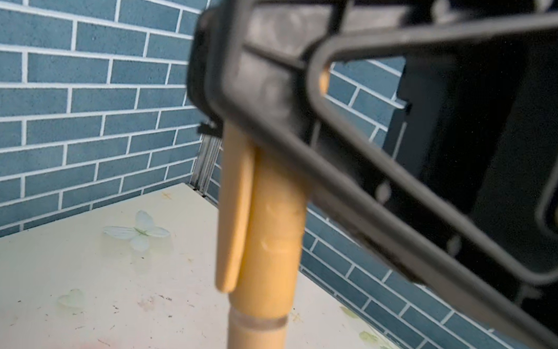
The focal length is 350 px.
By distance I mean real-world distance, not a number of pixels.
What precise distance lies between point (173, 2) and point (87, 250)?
38.1cm

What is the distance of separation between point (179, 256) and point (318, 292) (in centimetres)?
27.2

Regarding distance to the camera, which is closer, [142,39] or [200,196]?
[142,39]

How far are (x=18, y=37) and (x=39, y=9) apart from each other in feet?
0.12

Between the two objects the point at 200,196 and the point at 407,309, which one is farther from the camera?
the point at 200,196

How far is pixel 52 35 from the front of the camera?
0.42 metres

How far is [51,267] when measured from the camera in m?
0.46

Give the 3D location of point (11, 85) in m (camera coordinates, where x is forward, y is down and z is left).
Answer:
(0.403, -0.098, 0.319)

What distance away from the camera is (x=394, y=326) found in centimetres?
69.7

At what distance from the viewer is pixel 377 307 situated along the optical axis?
707 mm

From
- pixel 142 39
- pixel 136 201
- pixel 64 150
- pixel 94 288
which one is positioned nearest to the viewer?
pixel 94 288

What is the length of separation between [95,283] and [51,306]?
66 mm

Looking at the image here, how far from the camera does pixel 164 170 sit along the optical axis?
2.388 ft

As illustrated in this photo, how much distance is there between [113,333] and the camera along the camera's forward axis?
0.42m

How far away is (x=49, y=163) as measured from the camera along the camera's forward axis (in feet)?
1.60

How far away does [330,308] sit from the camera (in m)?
0.64

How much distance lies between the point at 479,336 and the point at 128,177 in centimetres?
69.1

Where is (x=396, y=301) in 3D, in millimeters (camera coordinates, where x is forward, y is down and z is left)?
(689, 236, -226)

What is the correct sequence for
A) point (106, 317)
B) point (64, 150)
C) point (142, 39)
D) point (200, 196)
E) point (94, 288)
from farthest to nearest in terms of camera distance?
point (200, 196) > point (142, 39) > point (64, 150) > point (94, 288) > point (106, 317)

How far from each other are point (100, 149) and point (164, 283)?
0.753 feet

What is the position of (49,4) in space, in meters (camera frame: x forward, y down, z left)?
(0.406, -0.180, 0.266)

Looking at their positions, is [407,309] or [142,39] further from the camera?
[407,309]

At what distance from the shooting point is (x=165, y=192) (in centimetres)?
72.6
